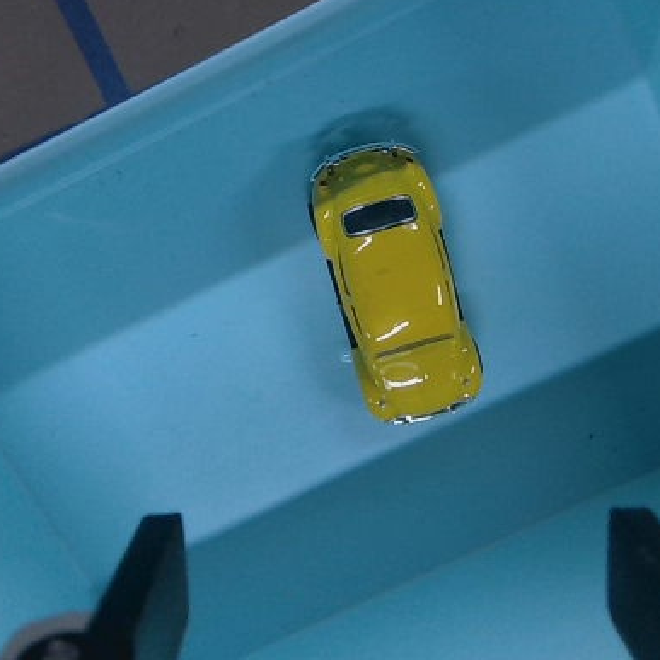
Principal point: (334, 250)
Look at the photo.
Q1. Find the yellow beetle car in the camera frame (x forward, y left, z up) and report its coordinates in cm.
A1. (27.5, -1.4, 1.8)

